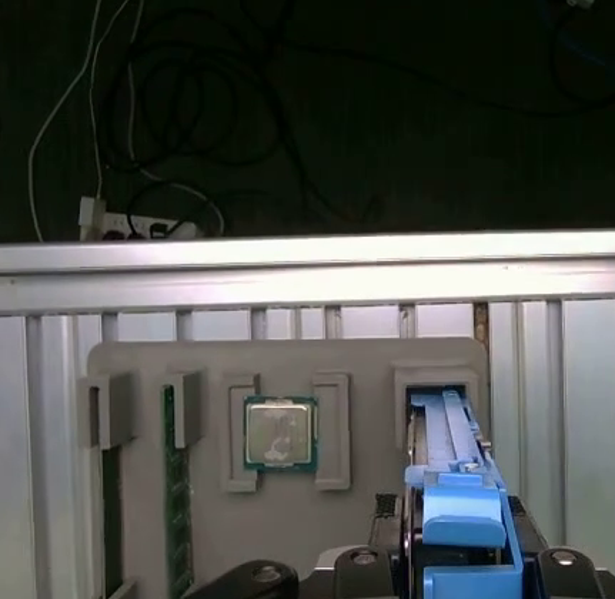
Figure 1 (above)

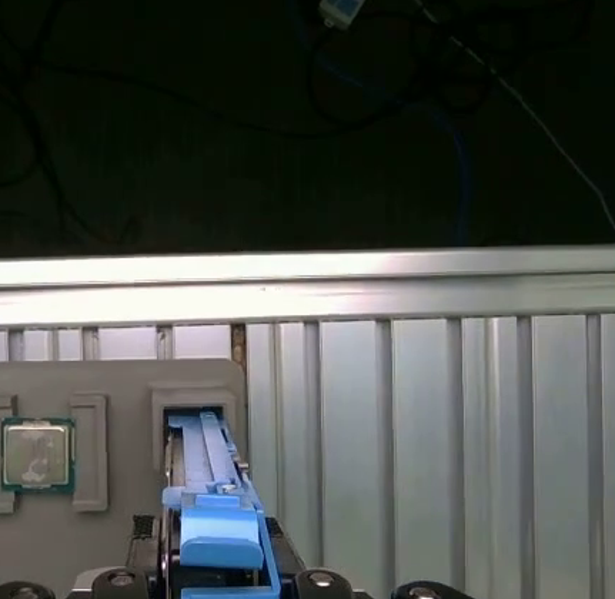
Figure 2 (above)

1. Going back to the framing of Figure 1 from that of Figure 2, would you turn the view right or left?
Left.
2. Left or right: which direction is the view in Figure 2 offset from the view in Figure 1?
Right.
